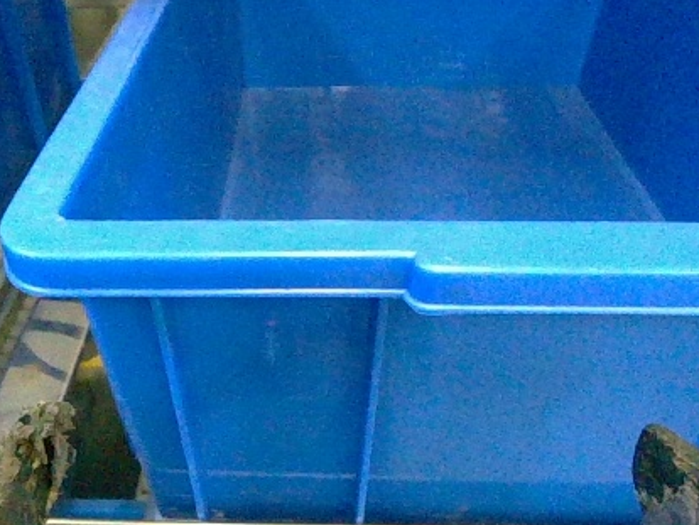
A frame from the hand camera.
Taking depth into account, the spot at (694, 373) and the spot at (593, 203) are 12.3 inches apart.
Taking depth into account, the spot at (154, 85) and the spot at (429, 360) are 7.5 inches apart.
Taking depth into account, the spot at (493, 201) and the spot at (146, 503) are 13.3 inches apart.
Between the spot at (333, 449) and the spot at (146, 503), the more distant from the lens is the spot at (146, 503).
Weighing the spot at (429, 360) against the spot at (593, 203) for camera distance, the nearer is the spot at (429, 360).
The image puts the spot at (493, 201) at a depth of 20.4 inches.
Taking the spot at (694, 373) as the reference, the spot at (154, 85) is farther away by 3.5 inches.
